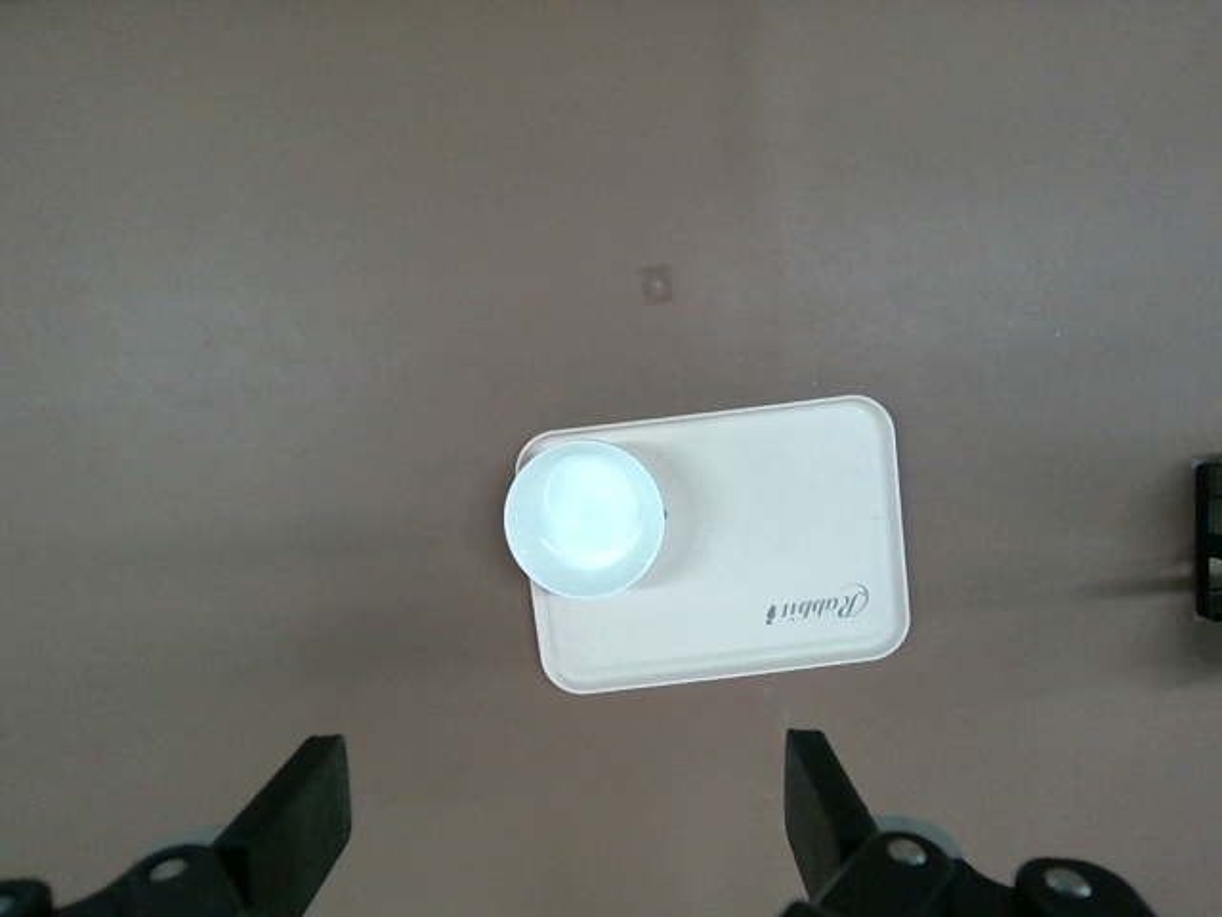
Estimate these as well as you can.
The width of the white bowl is 12cm.
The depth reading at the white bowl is 59cm.
